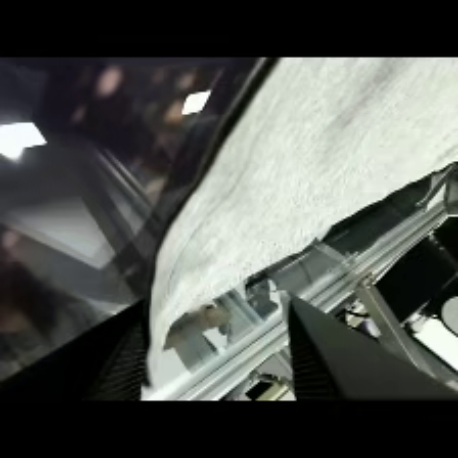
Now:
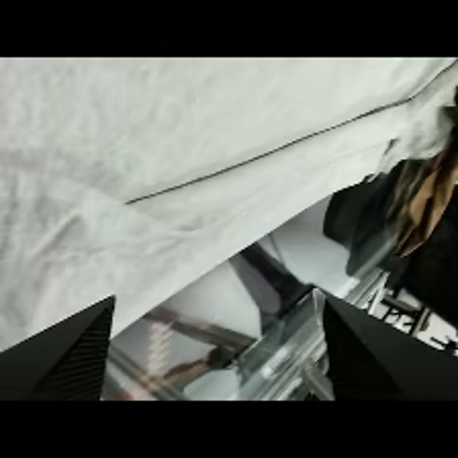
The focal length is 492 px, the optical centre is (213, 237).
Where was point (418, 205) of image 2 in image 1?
out of view
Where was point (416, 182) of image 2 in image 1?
out of view
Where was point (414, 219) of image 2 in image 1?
out of view
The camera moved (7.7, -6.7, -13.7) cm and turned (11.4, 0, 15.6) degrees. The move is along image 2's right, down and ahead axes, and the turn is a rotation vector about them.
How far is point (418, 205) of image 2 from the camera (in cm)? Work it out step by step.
In image 1: out of view, so can't triangulate
Depth by eye ≈ 93.7 cm
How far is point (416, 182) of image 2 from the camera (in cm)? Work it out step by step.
In image 1: out of view, so can't triangulate
Depth by eye ≈ 85.6 cm
